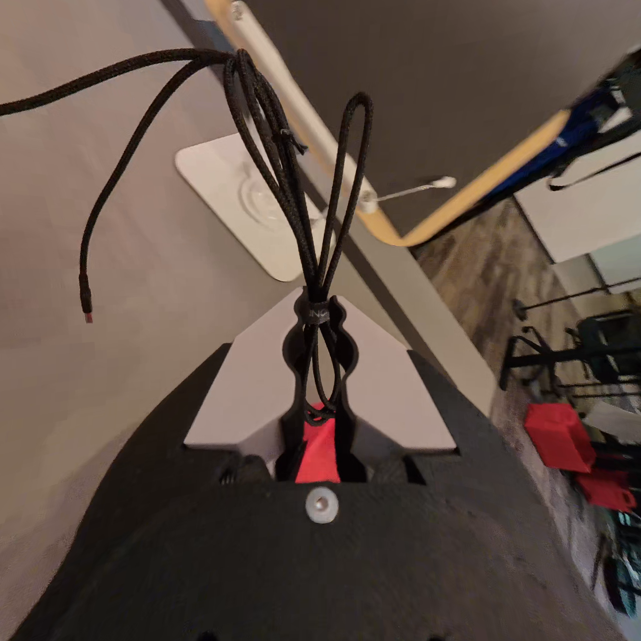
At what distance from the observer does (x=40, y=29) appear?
307 millimetres

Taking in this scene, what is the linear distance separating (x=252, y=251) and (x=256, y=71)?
27.9 cm

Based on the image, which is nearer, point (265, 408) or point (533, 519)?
point (533, 519)

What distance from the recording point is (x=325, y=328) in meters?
0.147

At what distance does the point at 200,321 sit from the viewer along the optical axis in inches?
12.59

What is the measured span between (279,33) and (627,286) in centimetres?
661.6

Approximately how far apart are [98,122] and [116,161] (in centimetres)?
5.1

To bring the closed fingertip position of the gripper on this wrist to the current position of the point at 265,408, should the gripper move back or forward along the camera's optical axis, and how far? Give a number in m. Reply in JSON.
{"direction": "back", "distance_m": 0.080}

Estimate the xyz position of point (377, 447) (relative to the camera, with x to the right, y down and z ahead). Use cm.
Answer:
(1.4, 3.2, 6.7)

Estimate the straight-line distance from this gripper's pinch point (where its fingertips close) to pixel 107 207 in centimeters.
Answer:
29.7

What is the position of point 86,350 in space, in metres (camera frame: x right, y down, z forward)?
(-0.221, 0.028, 0.254)

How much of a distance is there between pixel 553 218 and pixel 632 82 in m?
3.346

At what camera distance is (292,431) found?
0.072m

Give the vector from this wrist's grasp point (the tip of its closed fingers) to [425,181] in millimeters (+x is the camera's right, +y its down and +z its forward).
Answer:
(110, -132, 130)

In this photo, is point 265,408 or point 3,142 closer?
point 265,408

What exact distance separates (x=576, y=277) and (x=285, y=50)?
5639mm

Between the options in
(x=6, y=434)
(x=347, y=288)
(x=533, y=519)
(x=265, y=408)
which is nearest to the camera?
(x=533, y=519)

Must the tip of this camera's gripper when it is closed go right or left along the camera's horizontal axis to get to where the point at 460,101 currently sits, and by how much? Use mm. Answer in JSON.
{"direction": "right", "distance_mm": 137}

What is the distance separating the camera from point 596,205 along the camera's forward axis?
10.772ft

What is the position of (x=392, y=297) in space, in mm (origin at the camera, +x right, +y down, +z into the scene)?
(144, -46, 537)

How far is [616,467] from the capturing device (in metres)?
2.244

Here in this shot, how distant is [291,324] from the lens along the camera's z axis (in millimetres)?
105

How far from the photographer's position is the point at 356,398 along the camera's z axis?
0.076m

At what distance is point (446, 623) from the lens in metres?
0.038

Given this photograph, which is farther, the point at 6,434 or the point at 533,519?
the point at 6,434

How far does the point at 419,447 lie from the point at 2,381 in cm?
32.3

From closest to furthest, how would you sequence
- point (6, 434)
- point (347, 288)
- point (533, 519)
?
1. point (533, 519)
2. point (6, 434)
3. point (347, 288)
